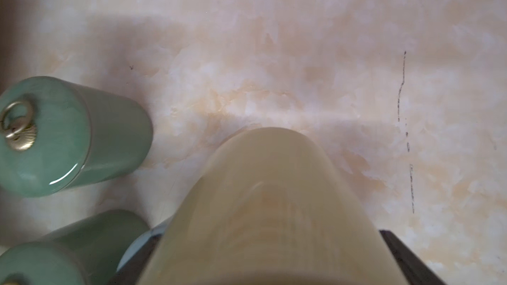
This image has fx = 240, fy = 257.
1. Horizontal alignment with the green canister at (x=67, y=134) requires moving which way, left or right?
I'm going with left.
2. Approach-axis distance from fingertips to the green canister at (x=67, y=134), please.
Approximately 7.6cm.
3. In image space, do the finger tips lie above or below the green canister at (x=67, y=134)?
The finger tips appear below the green canister at (x=67, y=134) in the photo.
